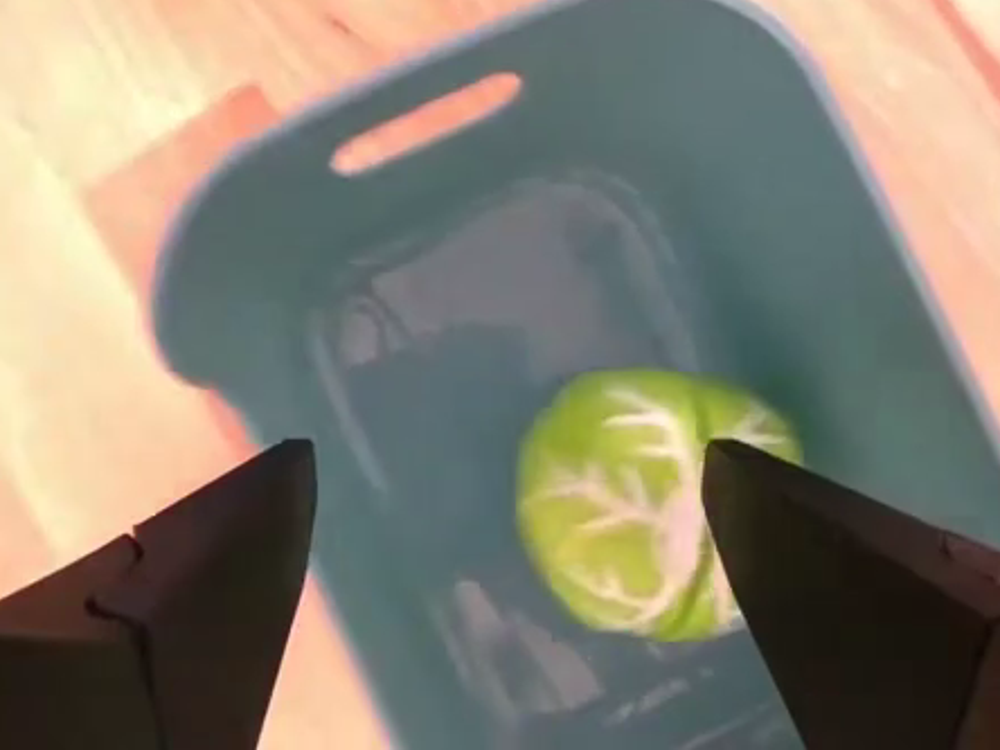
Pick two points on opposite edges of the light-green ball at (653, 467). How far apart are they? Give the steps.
Actual size ≈ 4.7 cm
Opposite edges: (592, 629), (689, 374)
Size in pixels = √((689 - 592)² + (629 - 374)²) = 273 px
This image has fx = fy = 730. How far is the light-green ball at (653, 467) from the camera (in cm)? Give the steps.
Depth = focal length · actual size / size in pixels = 730 · 4.7 / 273 = 12.6 cm
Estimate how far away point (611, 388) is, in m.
0.126
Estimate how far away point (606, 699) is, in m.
0.159
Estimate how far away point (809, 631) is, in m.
0.081
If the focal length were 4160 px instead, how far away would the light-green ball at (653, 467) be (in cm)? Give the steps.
Depth = focal length · actual size / size in pixels = 4160 · 4.7 / 273 = 71.6 cm
